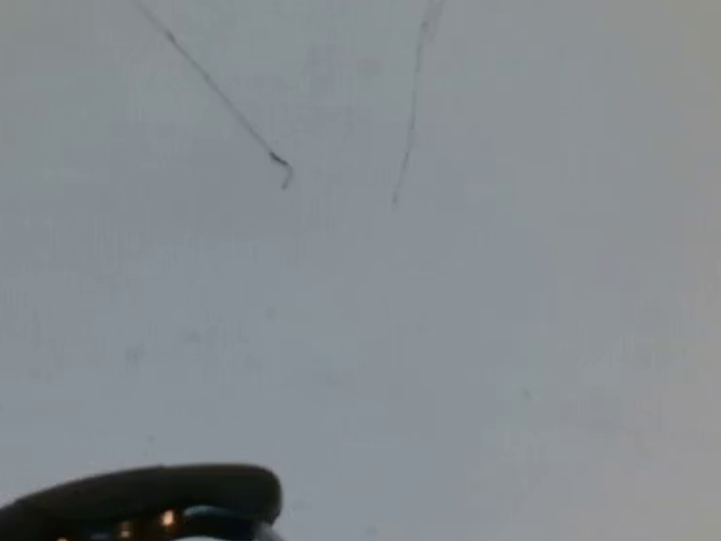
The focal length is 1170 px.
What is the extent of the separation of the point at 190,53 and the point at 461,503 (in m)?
0.184

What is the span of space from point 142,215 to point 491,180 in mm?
117

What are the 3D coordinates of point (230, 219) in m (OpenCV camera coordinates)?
(-0.043, -0.017, 0.392)

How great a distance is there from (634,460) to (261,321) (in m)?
0.136

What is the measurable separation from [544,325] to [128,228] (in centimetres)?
14.4

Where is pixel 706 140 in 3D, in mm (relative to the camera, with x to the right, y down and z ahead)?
(102, -38, 361)

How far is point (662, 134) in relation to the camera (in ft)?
1.188

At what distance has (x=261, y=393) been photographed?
417 mm

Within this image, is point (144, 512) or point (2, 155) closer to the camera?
point (144, 512)

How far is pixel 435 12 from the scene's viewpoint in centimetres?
35.8

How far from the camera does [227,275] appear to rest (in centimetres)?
40.1

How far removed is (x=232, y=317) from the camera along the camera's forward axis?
0.407 metres

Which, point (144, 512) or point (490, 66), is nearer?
point (144, 512)

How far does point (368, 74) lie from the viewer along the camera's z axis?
0.368 meters

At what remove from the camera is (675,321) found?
1.262 feet

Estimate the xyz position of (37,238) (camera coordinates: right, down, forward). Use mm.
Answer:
(-113, -11, 406)

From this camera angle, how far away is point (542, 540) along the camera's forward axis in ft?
1.393

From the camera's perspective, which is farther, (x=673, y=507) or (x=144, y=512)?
(x=673, y=507)

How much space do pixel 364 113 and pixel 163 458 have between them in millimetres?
155

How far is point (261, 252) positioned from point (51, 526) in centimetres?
19.4

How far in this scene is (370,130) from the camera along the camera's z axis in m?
0.374
